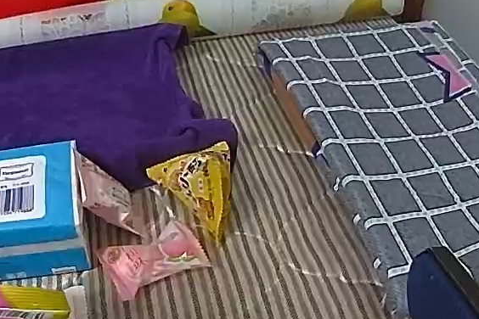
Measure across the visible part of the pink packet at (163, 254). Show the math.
Actual size ≈ 6.8 cm
Edge pixels: (110, 278), (197, 239)
Size in the image = √((197 - 110)² + (278 - 239)²) = 95 px
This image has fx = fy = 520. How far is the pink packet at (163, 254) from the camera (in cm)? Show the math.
Depth = focal length · actual size / size in the image = 520 · 6.8 / 95 = 37.2 cm
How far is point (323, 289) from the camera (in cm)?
34.5
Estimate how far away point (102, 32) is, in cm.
58.4
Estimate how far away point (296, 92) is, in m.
0.471
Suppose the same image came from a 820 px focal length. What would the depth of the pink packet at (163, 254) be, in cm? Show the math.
Depth = focal length · actual size / size in the image = 820 · 6.8 / 95 = 58.7 cm
